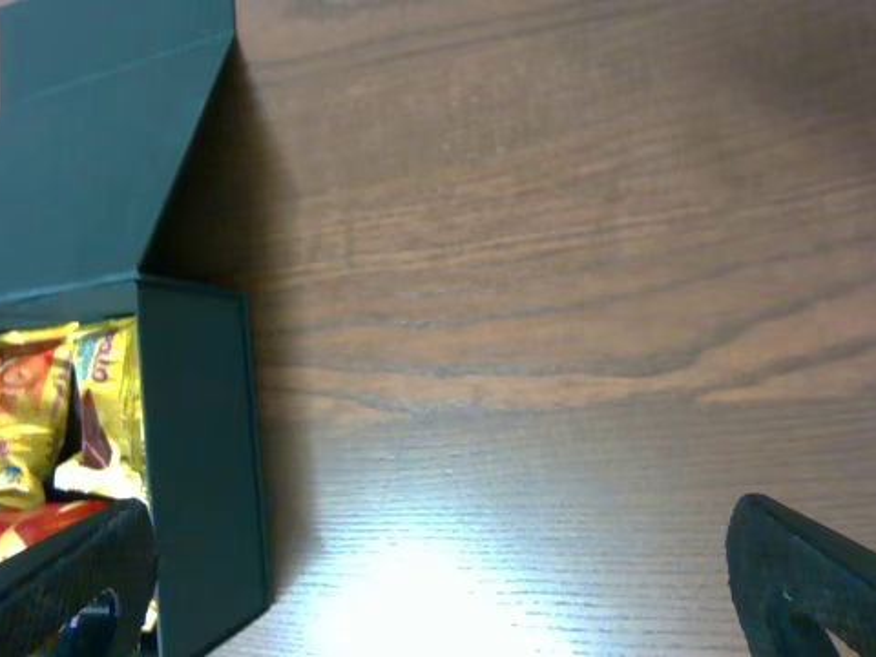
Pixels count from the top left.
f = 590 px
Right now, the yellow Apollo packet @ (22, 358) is 36.7 cm from the gripper tips.
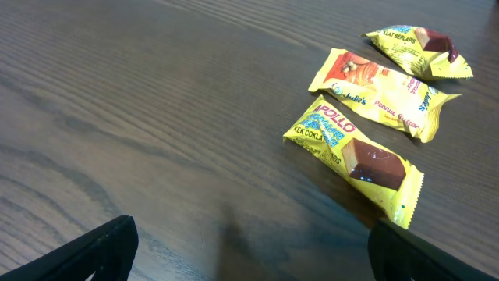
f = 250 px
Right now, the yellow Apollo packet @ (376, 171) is 12.7 cm from the gripper tips.
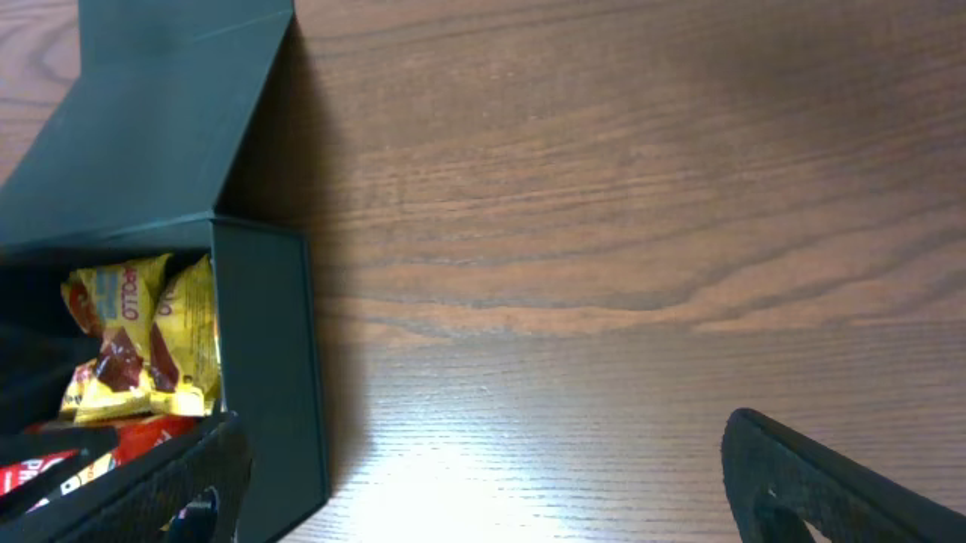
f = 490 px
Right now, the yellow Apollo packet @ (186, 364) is 28.4 cm from the gripper tips.
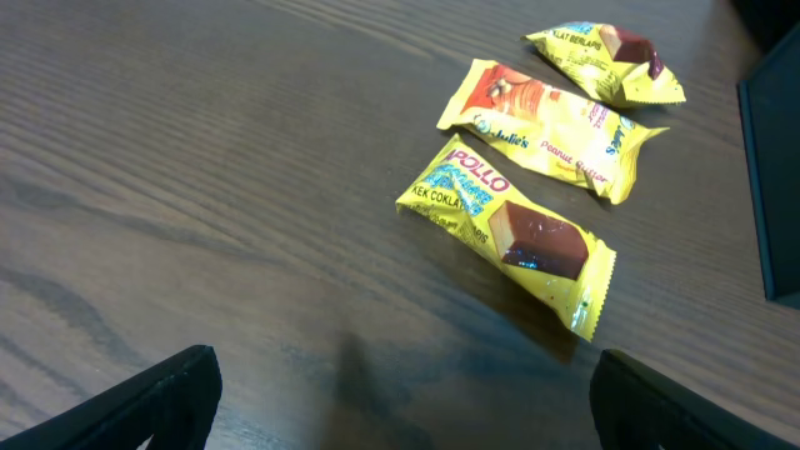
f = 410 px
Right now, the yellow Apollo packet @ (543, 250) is 11.5 cm from the gripper tips.
